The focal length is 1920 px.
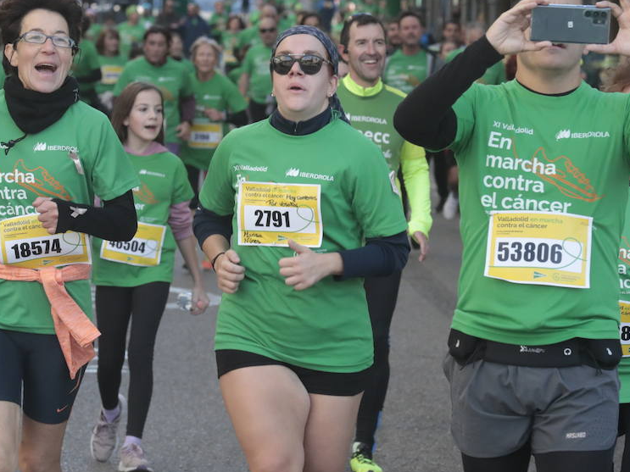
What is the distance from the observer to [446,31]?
2334 cm

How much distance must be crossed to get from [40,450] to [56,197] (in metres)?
0.76

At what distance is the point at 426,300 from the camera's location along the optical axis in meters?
13.9

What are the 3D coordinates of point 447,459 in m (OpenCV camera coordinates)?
(0.59, 0.99, 8.52)

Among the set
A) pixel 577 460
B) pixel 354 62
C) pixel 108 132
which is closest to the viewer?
pixel 577 460

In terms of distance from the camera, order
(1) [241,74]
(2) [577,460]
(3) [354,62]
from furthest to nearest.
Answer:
(1) [241,74]
(3) [354,62]
(2) [577,460]

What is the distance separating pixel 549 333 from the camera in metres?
4.95

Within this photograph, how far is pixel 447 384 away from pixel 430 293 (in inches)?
146

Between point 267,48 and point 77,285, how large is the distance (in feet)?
49.4

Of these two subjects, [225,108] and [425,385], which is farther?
[225,108]

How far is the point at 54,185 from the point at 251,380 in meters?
0.90

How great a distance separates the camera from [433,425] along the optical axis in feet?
30.6

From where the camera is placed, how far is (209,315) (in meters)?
12.9

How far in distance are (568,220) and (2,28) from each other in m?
2.01

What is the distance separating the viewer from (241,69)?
2208cm

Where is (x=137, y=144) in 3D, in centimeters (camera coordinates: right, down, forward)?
(-82, -42, 888)

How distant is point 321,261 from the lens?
5372mm

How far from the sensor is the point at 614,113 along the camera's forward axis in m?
5.04

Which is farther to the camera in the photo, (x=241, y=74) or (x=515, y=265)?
(x=241, y=74)

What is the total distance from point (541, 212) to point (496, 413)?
54 cm

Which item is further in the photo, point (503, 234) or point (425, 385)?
point (425, 385)

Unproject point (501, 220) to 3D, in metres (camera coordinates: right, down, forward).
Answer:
(0.49, -0.04, 5.05)

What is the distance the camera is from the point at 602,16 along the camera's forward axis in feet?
15.6
